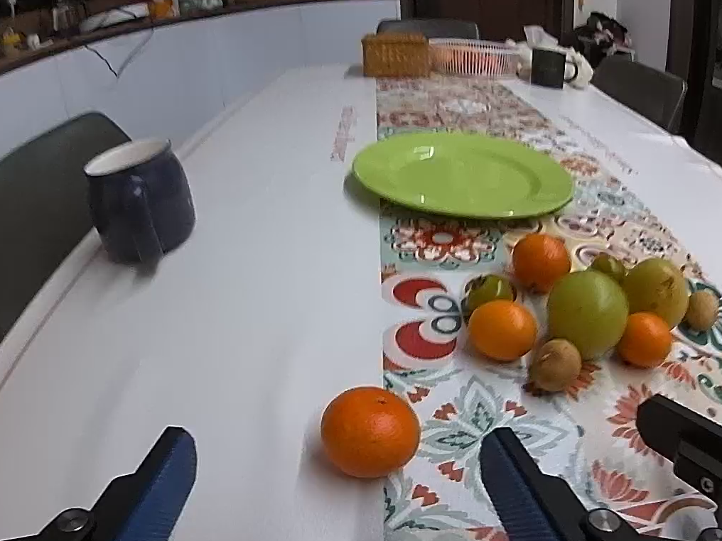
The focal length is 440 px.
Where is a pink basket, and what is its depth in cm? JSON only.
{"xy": [468, 56], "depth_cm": 88.2}
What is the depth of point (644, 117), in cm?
71.7
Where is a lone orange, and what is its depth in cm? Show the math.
Pixel: (370, 431)
Opposite edges: (320, 433), (421, 433)
Size in pixels = 421 - 320 = 101 px
True size ~ 4.1 cm
Depth = focal length * true size / size in pixels = 440 * 4.1 / 101 = 17.9 cm
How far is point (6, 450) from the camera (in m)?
0.198
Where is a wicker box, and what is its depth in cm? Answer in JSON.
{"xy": [396, 55], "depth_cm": 86.8}
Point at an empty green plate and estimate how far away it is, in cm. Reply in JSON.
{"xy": [461, 175], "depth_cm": 41.4}
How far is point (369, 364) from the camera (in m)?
0.237
